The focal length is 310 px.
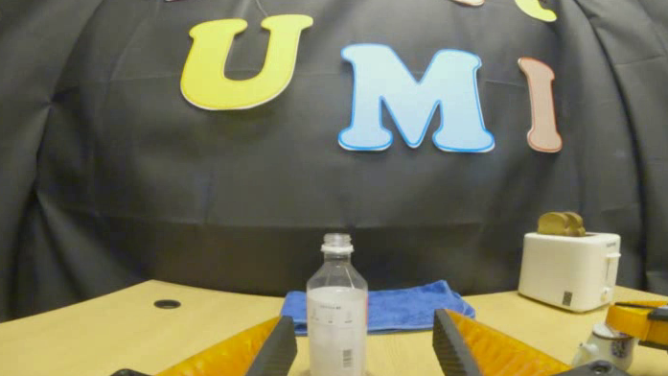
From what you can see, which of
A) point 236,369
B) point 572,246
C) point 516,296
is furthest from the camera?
point 516,296

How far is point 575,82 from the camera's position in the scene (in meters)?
0.717

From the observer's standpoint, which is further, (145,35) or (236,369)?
(145,35)

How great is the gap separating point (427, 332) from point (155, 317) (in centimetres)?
50.2

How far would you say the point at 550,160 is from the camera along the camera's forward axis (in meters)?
0.682

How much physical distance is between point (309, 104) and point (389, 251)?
0.423 metres

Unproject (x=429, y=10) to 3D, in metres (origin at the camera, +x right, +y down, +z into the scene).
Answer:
(0.270, -0.592, 0.722)

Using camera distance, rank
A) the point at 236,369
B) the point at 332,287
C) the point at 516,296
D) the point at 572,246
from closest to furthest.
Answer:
the point at 236,369 → the point at 332,287 → the point at 572,246 → the point at 516,296

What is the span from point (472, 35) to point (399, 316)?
2.771 ft

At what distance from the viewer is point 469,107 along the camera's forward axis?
68.3 centimetres

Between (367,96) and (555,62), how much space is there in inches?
26.49

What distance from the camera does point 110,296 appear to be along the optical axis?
20.04 inches

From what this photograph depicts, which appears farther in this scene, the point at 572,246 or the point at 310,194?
the point at 310,194

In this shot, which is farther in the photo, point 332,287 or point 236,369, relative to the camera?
point 332,287

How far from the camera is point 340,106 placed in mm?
686

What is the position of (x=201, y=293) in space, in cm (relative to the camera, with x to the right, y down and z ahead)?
(-31.5, 28.2, 63.5)

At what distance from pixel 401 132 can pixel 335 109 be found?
16.2 centimetres

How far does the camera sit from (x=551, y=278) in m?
0.493

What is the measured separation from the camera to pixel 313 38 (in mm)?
711

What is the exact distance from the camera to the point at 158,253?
2.165 ft

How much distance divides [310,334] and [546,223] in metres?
0.567

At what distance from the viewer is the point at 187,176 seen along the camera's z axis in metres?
0.663

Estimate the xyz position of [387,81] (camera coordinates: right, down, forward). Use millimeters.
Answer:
(125, -291, 684)
